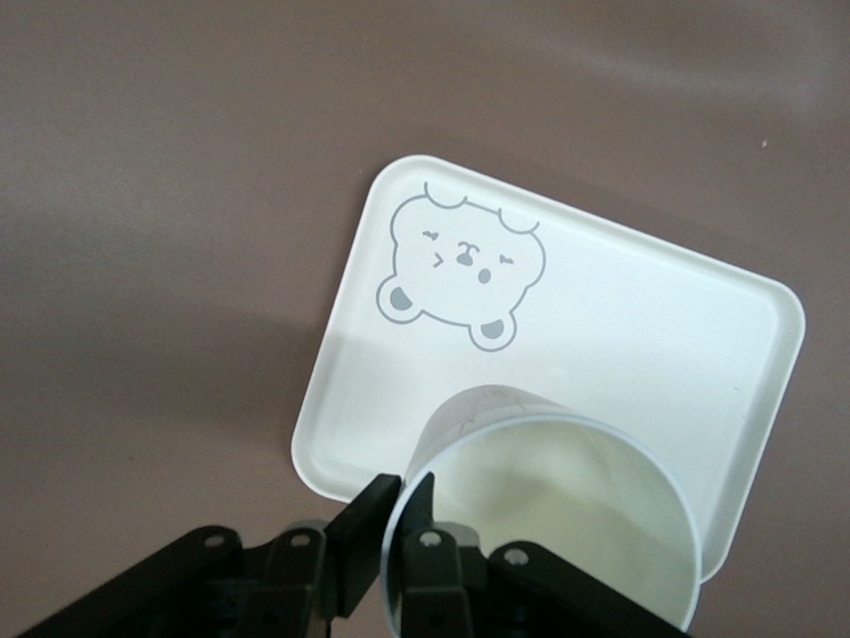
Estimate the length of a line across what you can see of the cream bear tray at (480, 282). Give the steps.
Real span: about 31.2 cm
Edge pixels: (333, 311), (760, 453)
Span in pixels = sqrt((760 - 333)^2 + (453 - 311)^2) = 450 px
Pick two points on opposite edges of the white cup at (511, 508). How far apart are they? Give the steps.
Real span: about 7.9 cm
Edge pixels: (393, 512), (686, 504)
Span in pixels = sqrt((686 - 393)^2 + (512 - 504)^2) = 293 px
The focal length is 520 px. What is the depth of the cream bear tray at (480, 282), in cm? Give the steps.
Depth = focal length * real span / span in pixels = 520 * 31.2 / 450 = 36.1 cm
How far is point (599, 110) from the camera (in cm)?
33.5
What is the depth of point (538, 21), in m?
0.33
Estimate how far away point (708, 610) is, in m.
0.37
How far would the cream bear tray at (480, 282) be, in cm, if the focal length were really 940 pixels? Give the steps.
Depth = focal length * real span / span in pixels = 940 * 31.2 / 450 = 65.2 cm
